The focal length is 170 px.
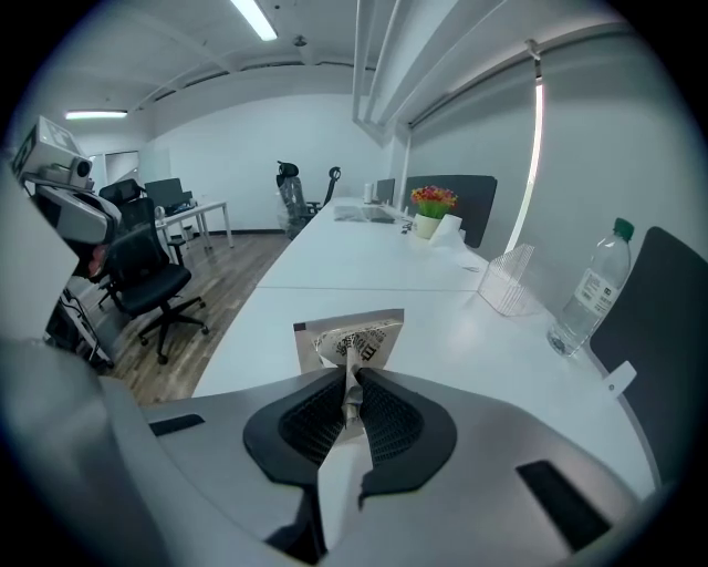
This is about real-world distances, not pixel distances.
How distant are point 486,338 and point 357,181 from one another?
3.012 metres

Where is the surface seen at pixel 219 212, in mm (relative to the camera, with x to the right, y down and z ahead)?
(-2710, -1513, 2662)

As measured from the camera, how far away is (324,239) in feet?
1.551

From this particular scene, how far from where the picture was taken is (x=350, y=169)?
96.61 inches

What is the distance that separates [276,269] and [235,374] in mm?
215

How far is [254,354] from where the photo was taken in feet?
0.506

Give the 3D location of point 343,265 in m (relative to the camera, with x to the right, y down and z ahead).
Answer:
(-0.023, -0.045, 0.338)

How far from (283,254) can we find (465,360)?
39.5cm

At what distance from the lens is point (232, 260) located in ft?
6.532

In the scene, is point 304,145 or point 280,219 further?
point 304,145

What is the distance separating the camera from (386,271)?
12.87 inches

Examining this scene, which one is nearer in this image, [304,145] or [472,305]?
[472,305]

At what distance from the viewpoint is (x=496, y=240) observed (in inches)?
25.85

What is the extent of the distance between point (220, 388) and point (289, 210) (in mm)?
1749

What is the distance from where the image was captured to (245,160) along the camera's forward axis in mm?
2175

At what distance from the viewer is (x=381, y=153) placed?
2339 millimetres

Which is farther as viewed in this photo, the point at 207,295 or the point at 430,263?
the point at 207,295

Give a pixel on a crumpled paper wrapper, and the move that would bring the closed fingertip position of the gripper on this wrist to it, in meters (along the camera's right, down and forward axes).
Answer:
[355,336], offset (0.008, -0.019, 0.007)
